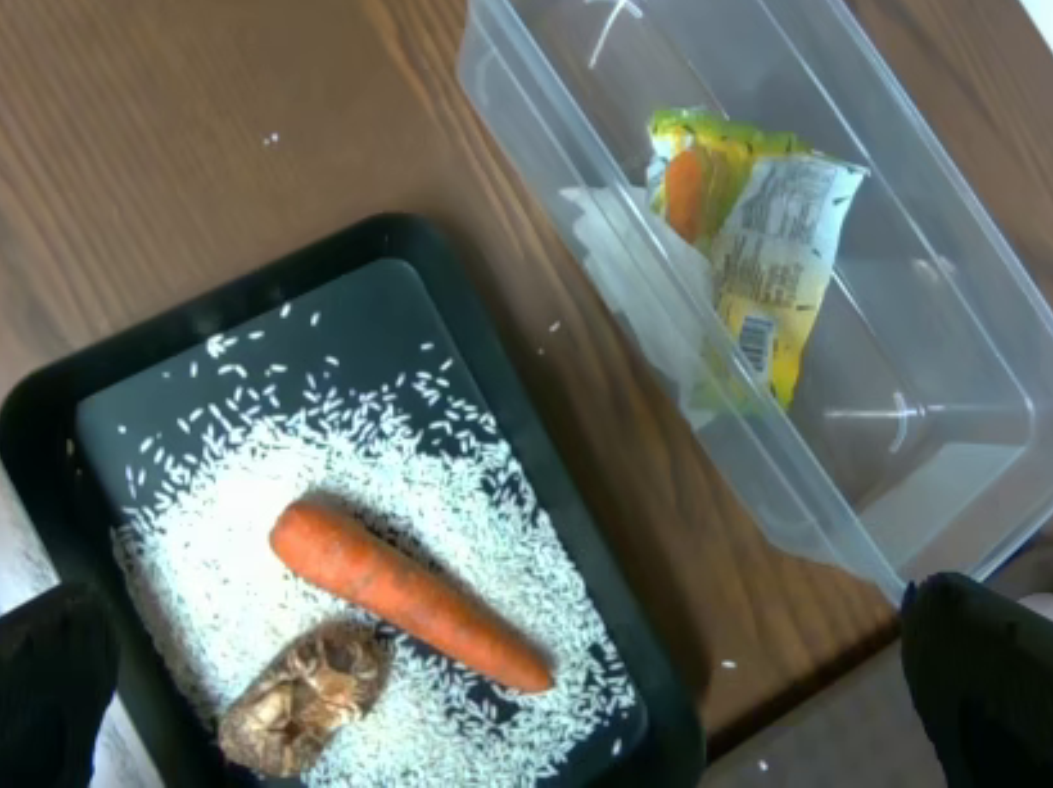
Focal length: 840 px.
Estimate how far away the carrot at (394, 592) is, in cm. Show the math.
True size ≈ 13.3 cm
Endpoints: (280, 516), (541, 690)
Size in pixels = sqrt((541 - 280)^2 + (690 - 516)^2) = 314 px
Distance from the camera = focal length * true size / size in pixels = 840 * 13.3 / 314 = 35.6 cm
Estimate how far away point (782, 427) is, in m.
0.315
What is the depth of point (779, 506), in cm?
36.4
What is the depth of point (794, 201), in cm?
38.1
